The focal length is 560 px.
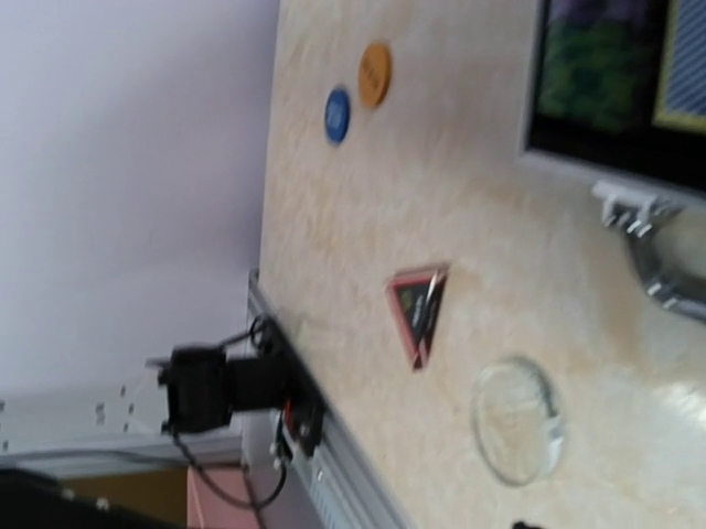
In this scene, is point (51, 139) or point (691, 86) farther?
point (51, 139)

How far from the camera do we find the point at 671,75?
154 millimetres

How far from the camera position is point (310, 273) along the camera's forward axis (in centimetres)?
54.8

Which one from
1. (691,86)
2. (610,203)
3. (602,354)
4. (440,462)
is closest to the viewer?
(691,86)

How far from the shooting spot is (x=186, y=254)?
73.2 centimetres

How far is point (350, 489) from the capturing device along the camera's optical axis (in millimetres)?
460

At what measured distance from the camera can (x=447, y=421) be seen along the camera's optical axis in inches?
12.77

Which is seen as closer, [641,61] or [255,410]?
[641,61]

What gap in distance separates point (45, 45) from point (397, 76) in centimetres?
45.0

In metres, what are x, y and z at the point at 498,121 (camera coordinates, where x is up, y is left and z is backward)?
(0.072, -0.076, -0.275)

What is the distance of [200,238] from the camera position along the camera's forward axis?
0.731 meters

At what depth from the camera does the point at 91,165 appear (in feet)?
2.119

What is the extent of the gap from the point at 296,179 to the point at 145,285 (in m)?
0.285

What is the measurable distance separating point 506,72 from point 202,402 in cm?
41.4

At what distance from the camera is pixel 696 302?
166 mm

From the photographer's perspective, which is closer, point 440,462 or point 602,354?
point 602,354

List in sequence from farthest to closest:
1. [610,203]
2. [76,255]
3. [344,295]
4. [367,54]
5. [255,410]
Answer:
[76,255], [255,410], [344,295], [367,54], [610,203]

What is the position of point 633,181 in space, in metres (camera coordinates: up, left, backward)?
(0.026, -0.089, -0.162)

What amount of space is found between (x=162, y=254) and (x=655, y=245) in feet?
2.093

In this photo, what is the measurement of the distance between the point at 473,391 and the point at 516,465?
1.92 inches

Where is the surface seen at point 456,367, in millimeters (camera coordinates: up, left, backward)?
(-59, -62, -316)

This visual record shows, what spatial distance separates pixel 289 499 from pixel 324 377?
0.214 metres

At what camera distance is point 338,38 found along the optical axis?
466 mm
